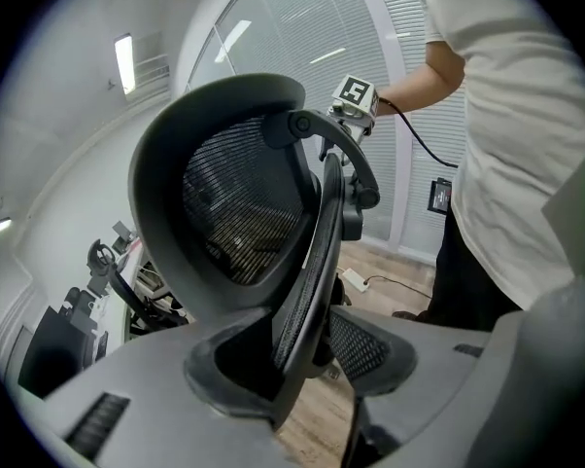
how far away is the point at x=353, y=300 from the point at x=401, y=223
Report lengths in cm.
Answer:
Close to 71.5 centimeters.
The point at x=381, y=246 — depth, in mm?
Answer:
It's about 1220 millimeters away.
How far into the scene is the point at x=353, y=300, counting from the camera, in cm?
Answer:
I'd estimate 100.6 centimeters.
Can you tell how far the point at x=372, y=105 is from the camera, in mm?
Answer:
I'd say 217 millimeters.
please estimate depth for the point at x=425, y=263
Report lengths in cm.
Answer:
The camera is 95.6 centimeters from the point at x=425, y=263.
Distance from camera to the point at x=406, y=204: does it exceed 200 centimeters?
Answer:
No
